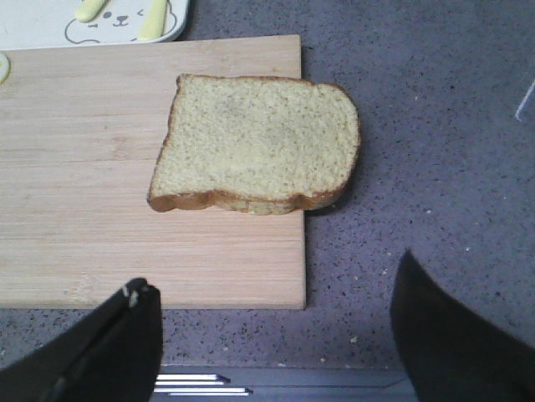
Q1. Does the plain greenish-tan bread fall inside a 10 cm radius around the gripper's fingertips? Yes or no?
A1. No.

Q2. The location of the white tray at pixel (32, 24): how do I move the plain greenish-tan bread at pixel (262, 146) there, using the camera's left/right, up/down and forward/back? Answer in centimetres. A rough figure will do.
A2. 24 cm left, 14 cm up and 14 cm forward.

